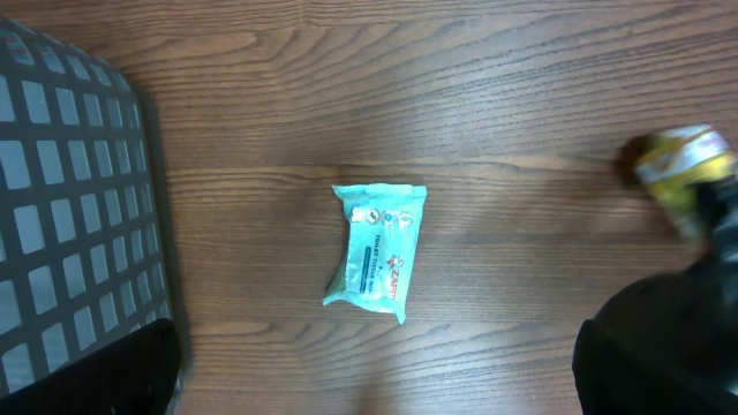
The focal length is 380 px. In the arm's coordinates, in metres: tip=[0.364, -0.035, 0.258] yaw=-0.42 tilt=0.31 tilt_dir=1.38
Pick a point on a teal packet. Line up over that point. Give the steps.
Teal packet: pixel (383, 206)
Going straight down, the gripper lands at: (390, 202)
Gap right in the image: about -0.006 m
Gap up in the image: about -0.004 m
Image right, in the arm's axes = (cos(yaw), sin(yaw)) = (cos(-0.42), sin(-0.42)) = (0.913, -0.408)
Image up, in the arm's axes = (-sin(yaw), cos(yaw)) = (0.408, 0.913)
Move = gap right * image right + gap up * image up = -0.006 * (0.913, -0.408) + (-0.004) * (0.408, 0.913) = (-0.007, -0.001) m
New position = tip + move = (0.364, -0.035) + (-0.007, -0.001) = (0.357, -0.036) m
Distance to move = sqrt((-0.007)^2 + (-0.001)^2) = 0.007 m
Lined up before moving (within 0.02 m)? 0.007 < 0.02, so yes
